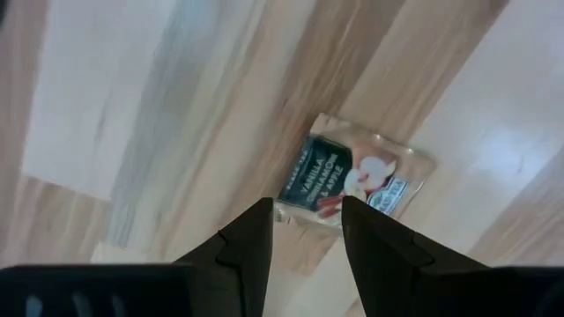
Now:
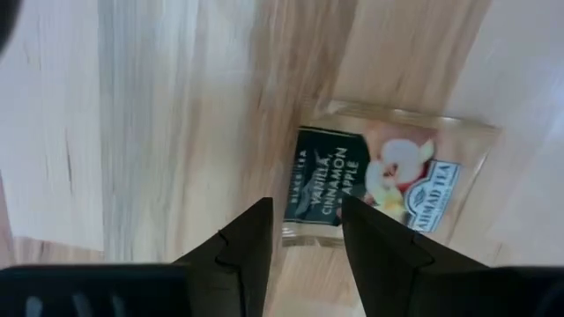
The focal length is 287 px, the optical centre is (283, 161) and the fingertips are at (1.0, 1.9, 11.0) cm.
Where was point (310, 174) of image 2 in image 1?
[306, 169]
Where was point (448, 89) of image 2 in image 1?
[414, 127]
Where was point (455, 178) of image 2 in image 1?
[403, 191]
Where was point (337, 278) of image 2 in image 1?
[301, 251]
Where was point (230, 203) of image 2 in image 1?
[238, 178]
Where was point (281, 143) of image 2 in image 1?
[290, 141]
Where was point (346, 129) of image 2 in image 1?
[341, 142]
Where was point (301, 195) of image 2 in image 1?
[295, 184]
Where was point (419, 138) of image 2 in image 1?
[387, 159]
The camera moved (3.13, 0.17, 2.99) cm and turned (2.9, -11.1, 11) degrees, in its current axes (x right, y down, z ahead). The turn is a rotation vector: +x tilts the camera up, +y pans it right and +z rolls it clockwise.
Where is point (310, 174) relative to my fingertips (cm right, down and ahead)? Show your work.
Match in image 1: (306, 169)
Lens distortion: small
With the camera's turn undone = (306, 169) rotated by (-2.9, 11.1, -11) degrees = (366, 174)
Shift in x = 366 - 310 = 56 px
Pixels from centre = 366 - 283 = 83 px
Depth = (focal length * move right - pixels from centre * move ahead) / shift = (287 * 3.13 - 83 * 2.99) / 56 = (898.31 - 248.17) / 56 = 650.14 / 56 = 11.6 cm
Right of the camera = (x - centre x) * depth / focal length = (310 - 283) * 11.6 / 287 = 1.1 cm
Down from the camera = (y - centre y) * depth / focal length = (174 - 161) * 11.6 / 287 = 0.5 cm
From the fingertips = (right, down, depth) - fingertips = (1.1, 0.5, 11.6) - (1.0, 1.9, 11.0) = (0.1, -1.4, 0.6) cm
Between the fingers? maybe
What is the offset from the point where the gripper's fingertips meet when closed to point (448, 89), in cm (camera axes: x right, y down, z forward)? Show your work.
Match in image 1: (414, 127)
Lens distortion: small
With the camera's turn undone = (414, 127) rotated by (-2.9, 11.1, -11) degrees = (478, 106)
Shift in x = 478 - 448 = 30 px
Pixels from centre = 478 - 283 = 195 px
Depth = (focal length * move right - pixels from centre * move ahead) / shift = (287 * 3.13 - 195 * 2.99) / 30 = (898.31 - 583.05) / 30 = 315.26 / 30 = 10.5 cm
Right of the camera = (x - centre x) * depth / focal length = (448 - 283) * 10.5 / 287 = 6.0 cm
Down from the camera = (y - centre y) * depth / focal length = (89 - 161) * 10.5 / 287 = -2.6 cm
From the fingertips = (right, down, depth) - fingertips = (6.0, -2.6, 10.5) - (1.0, 1.9, 11.0) = (5.0, -4.5, -0.5) cm
Between the fingers? no
